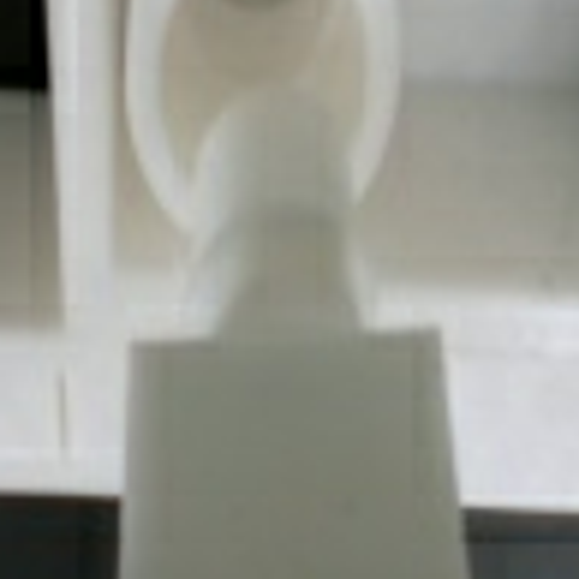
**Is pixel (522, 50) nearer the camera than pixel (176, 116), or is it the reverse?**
Pixel (176, 116).

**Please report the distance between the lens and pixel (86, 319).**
About 131 millimeters.

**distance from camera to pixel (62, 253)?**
About 127 millimeters.

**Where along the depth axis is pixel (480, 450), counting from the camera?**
About 146 millimeters.

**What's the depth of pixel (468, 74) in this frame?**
About 149 millimeters.

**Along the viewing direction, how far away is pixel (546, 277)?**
About 135 millimeters.

